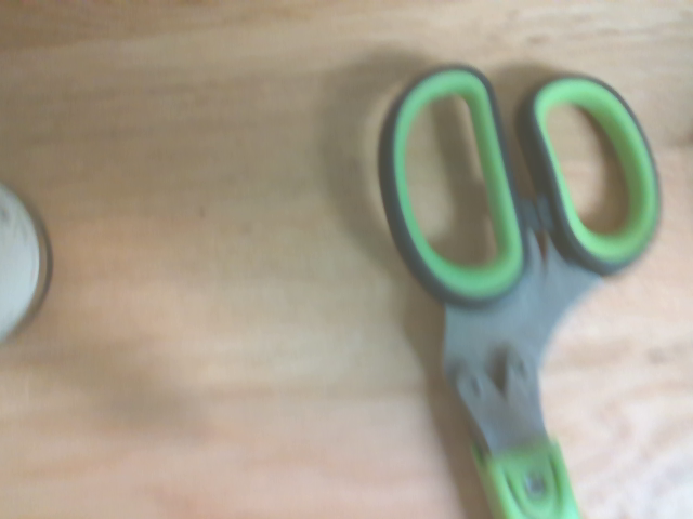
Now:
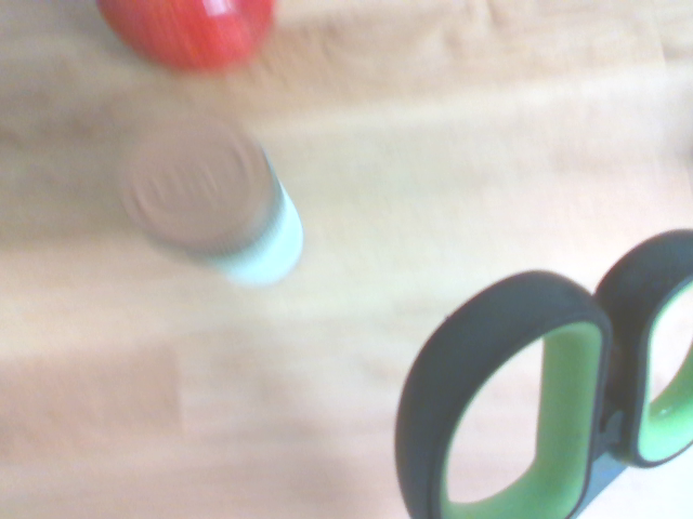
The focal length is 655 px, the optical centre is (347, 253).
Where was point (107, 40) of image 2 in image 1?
out of view
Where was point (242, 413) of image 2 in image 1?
out of view
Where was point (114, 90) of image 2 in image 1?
out of view
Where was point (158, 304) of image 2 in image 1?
out of view
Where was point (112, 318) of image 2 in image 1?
out of view
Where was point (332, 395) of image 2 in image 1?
out of view
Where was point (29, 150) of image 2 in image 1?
out of view
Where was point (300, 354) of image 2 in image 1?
[56, 500]
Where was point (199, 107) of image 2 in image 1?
out of view
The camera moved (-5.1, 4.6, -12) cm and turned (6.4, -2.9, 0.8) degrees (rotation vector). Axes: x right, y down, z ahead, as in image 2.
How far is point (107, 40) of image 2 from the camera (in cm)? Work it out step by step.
Same point in image 1: out of view, so can't triangulate
Depth by eye ≈ 32.8 cm
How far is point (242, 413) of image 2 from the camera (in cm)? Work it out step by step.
Same point in image 1: out of view, so can't triangulate
Depth by eye ≈ 30.0 cm
